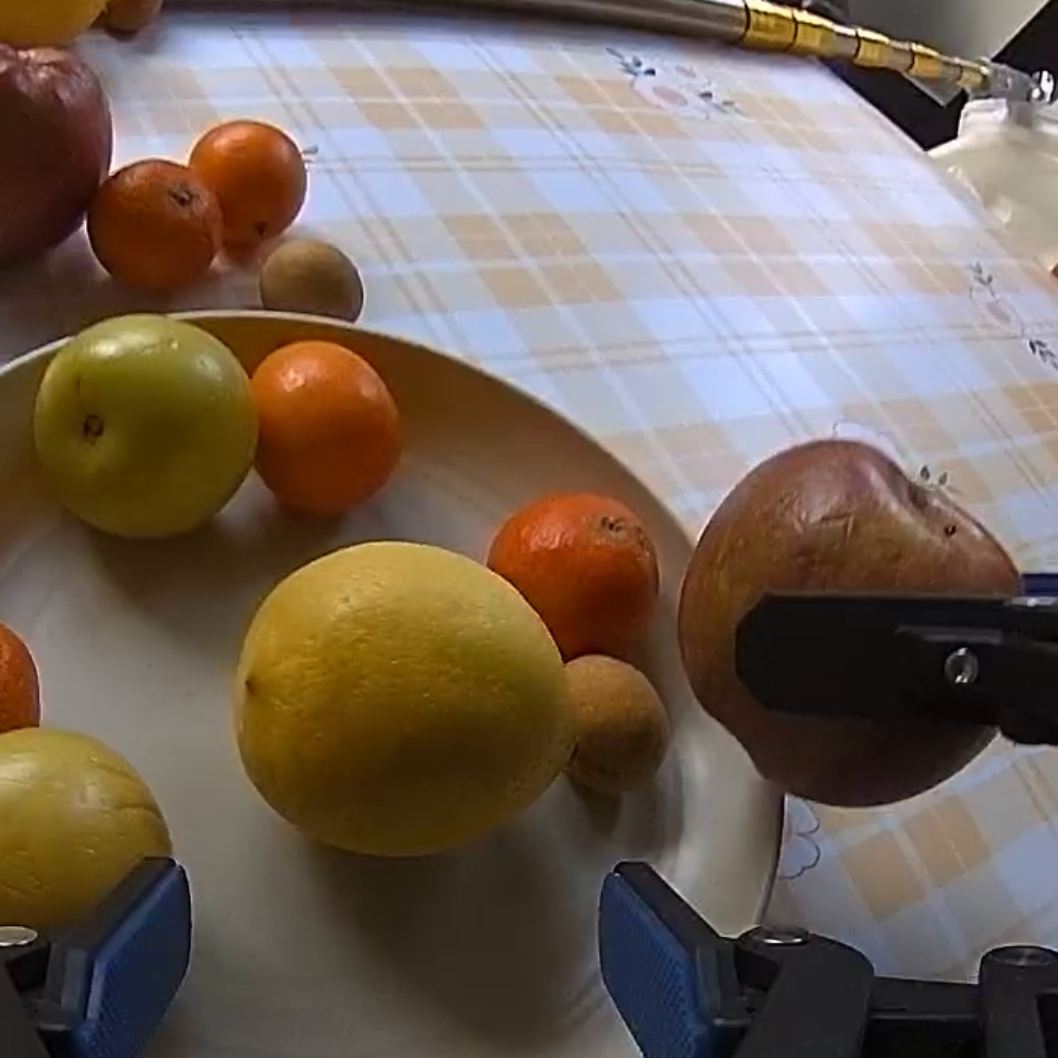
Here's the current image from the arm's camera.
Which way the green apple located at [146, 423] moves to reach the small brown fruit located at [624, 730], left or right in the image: right.
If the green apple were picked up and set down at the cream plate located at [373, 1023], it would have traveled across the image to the right.
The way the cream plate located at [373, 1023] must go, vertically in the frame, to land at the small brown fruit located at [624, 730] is up.
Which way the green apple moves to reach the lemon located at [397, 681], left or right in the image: right.
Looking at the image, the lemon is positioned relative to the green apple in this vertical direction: down.
